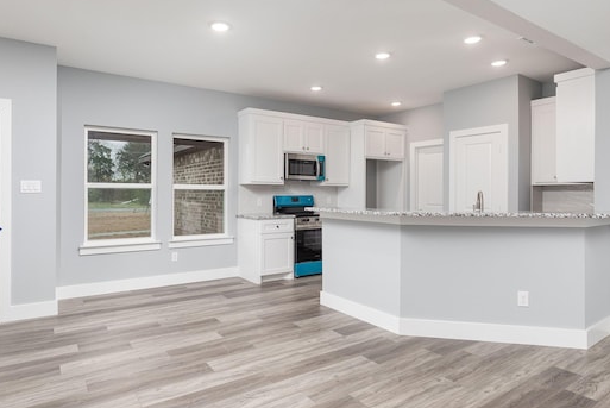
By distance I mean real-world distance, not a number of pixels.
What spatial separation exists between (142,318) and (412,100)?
4738 millimetres

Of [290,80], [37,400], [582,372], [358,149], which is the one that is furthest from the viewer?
[358,149]

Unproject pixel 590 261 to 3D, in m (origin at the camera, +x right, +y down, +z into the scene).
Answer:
(2.19, 0.43, 3.13)

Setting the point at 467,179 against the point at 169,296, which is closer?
the point at 169,296

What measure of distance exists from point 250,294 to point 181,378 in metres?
2.07

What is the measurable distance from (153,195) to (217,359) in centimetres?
269

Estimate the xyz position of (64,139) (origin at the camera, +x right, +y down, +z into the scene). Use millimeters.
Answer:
(-2707, -724, 4158)

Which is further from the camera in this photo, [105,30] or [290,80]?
[290,80]

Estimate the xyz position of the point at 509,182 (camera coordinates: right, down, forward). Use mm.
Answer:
(2403, -261, 4705)

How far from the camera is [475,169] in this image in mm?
5063

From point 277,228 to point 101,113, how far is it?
259cm

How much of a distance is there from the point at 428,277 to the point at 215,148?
342cm

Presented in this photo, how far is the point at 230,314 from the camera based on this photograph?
3.75m

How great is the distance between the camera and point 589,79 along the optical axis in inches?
148

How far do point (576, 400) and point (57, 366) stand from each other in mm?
3245

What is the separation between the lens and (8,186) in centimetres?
342

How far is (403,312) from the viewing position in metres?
3.31

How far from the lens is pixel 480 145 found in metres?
4.99

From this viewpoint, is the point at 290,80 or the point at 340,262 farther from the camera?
the point at 290,80

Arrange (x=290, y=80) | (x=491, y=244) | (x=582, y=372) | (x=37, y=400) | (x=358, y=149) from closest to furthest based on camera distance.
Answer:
(x=37, y=400), (x=582, y=372), (x=491, y=244), (x=290, y=80), (x=358, y=149)

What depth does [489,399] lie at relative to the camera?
2326 millimetres

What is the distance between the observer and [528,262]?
3.14 metres

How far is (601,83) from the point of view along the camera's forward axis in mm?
3460
